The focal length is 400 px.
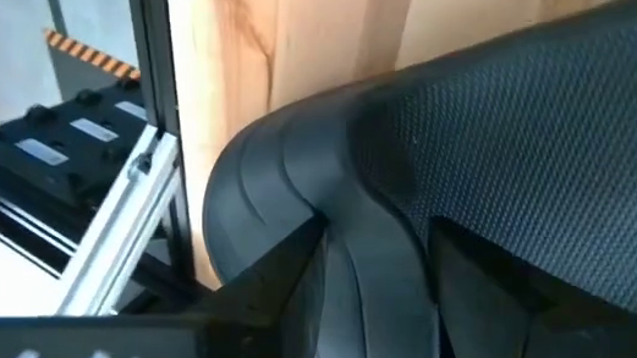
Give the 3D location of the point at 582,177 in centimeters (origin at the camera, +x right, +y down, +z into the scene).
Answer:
(6.7, 0.0, 9.6)

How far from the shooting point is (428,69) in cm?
10.8

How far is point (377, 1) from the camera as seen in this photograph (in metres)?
0.111

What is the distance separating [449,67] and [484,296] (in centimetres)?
6.1

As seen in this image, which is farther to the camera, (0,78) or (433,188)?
(0,78)

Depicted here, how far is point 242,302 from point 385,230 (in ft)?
0.177

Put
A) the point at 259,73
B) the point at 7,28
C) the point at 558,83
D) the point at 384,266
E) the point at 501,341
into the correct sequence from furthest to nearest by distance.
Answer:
the point at 7,28 > the point at 259,73 > the point at 384,266 > the point at 558,83 > the point at 501,341

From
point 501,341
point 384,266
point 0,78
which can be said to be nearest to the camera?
point 501,341

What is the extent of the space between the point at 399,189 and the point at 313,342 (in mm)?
49

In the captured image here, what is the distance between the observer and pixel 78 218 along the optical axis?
0.289m

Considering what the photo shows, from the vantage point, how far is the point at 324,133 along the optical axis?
11.2 cm

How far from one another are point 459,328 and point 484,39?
73mm

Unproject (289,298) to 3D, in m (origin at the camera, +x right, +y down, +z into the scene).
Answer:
(-0.005, 0.019, 0.064)

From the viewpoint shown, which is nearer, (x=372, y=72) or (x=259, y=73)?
(x=372, y=72)

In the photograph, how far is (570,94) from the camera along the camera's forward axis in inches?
3.61

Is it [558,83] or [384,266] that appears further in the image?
[384,266]

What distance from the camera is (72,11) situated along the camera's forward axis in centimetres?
161.9

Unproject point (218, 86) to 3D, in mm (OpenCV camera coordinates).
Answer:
(-40, -37, 160)

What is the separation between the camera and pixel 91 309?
0.206 metres

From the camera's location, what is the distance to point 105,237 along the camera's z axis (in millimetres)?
205

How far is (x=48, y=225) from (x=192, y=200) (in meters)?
0.142

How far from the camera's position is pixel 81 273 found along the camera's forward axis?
20.3cm

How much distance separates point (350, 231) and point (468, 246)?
0.125 ft
